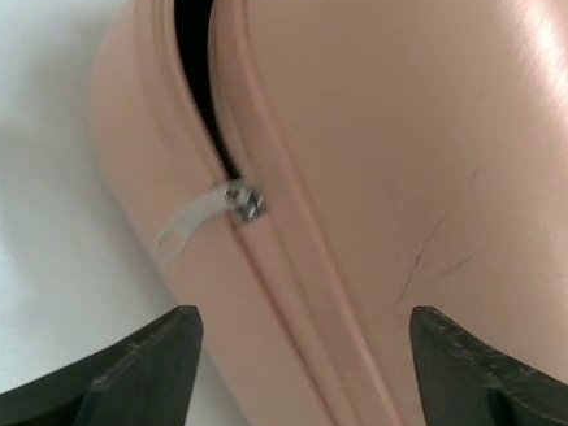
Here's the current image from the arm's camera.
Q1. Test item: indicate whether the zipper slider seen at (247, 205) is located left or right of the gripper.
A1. Left.

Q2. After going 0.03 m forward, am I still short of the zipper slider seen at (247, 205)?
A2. Yes.

